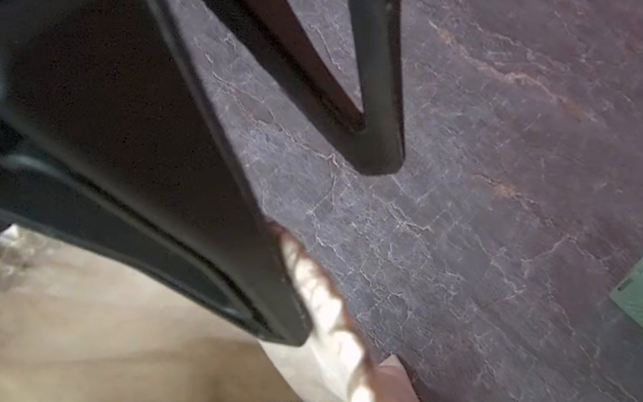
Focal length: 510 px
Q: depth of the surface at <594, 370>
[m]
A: 0.346
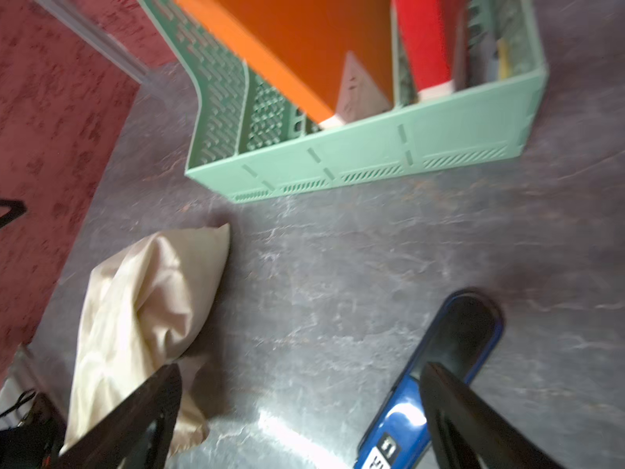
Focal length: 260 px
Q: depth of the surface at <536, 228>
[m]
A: 0.215
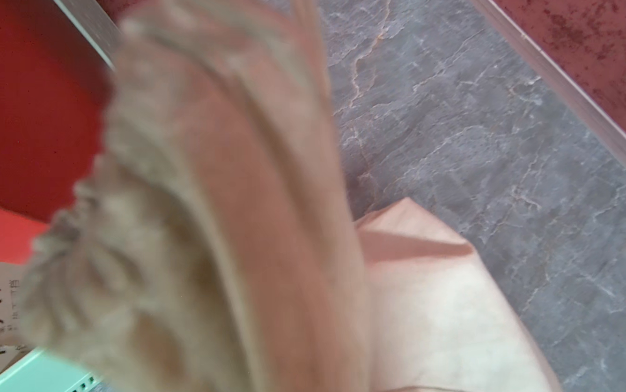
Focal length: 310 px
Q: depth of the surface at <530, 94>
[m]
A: 0.269
